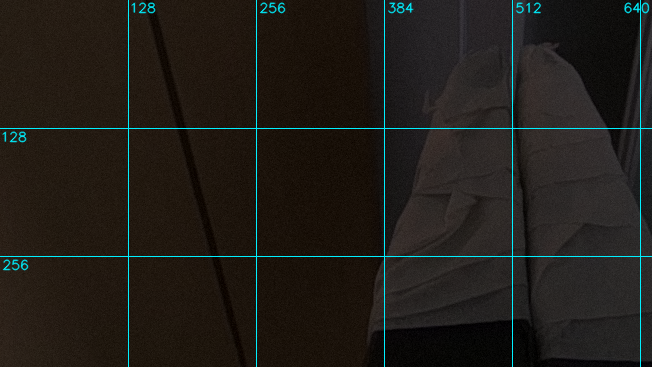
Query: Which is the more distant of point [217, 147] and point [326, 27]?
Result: Point [217, 147].
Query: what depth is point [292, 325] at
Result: About 848 millimeters.
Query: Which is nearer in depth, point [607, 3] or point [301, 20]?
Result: Point [301, 20].
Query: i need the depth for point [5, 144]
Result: About 726 millimeters.
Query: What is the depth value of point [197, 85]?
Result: About 642 millimeters.
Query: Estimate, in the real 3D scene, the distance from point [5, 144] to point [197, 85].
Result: About 207 millimeters.
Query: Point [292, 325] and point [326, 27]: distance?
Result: About 385 millimeters.
